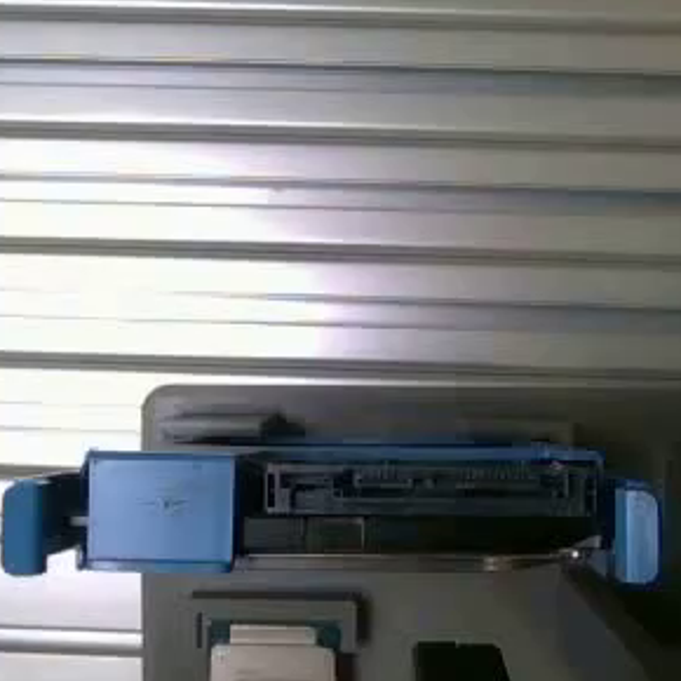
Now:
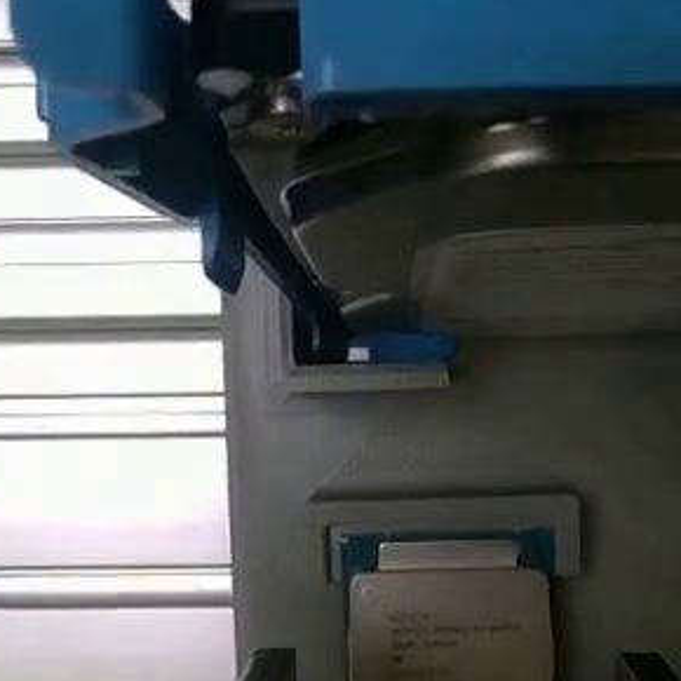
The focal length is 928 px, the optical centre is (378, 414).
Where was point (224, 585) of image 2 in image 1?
[138, 644]
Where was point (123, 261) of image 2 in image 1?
[82, 433]
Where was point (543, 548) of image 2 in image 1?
[332, 634]
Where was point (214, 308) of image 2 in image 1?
hidden
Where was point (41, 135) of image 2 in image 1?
[32, 349]
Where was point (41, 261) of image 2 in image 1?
[29, 429]
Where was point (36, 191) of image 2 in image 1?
[28, 384]
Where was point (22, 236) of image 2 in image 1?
[17, 412]
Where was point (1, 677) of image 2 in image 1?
out of view
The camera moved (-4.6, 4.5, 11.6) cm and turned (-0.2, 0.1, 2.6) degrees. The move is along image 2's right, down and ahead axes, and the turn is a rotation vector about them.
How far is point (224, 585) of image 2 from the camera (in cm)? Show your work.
Same point in image 1: (138, 644)
Lens distortion: small
Without the rotation = (138, 644) rotated by (0.2, -0.1, -2.6) degrees = (147, 651)
Shift in x = 147 - 224 = -77 px
Pixels from centre = 147 - 378 = -231 px
Depth = (focal length × move right - pixels from centre × move ahead) / shift = (928 × (-4.6) - (-231) × 11.6) / (-77) = (-4268.8 - (-2679.6)) / (-77) = -1589.2 / (-77) = 20.6 cm
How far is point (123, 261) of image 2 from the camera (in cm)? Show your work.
Same point in image 1: (82, 433)
Lens distortion: small
Without the rotation = (82, 433) rotated by (0.2, -0.1, -2.6) degrees = (81, 443)
Shift in y = 443 - 261 = 182 px
Pixels from centre = 443 - 414 = 29 px
Depth = (focal length × move down - pixels from centre × move ahead) / shift = (928 × 4.5 - 29 × 11.6) / 182 = (4176 - 336.4) / 182 = 3839.6 / 182 = 21.1 cm
